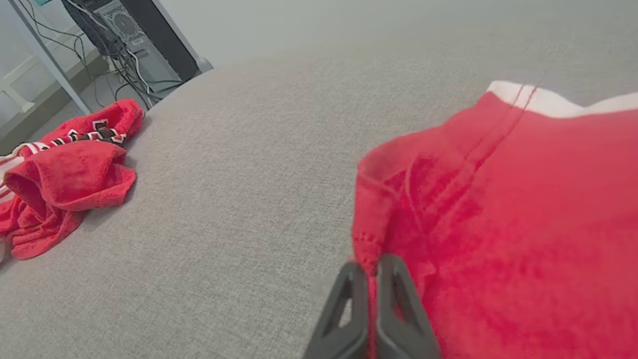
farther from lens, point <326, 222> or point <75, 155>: point <75, 155>
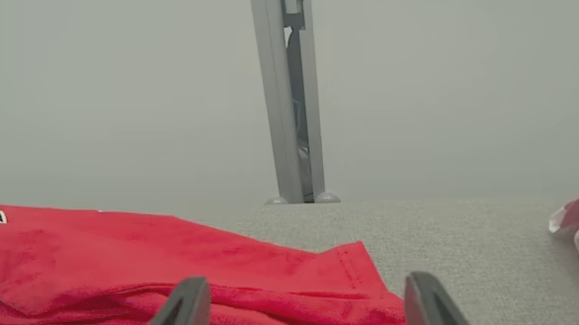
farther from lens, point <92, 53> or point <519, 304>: point <92, 53>
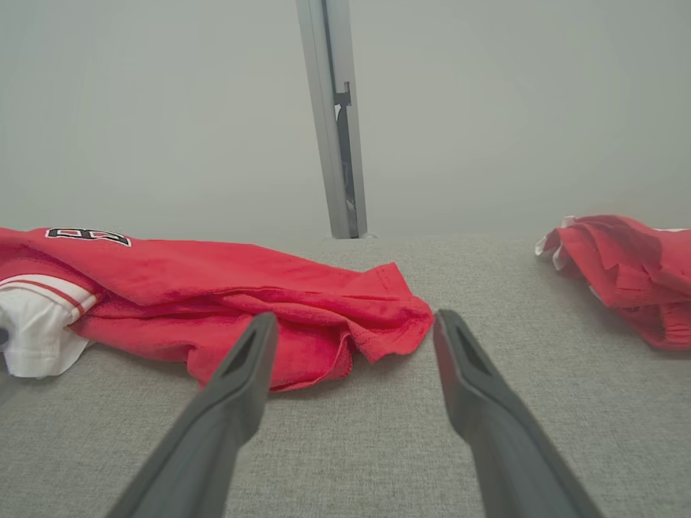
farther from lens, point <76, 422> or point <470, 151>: point <470, 151>
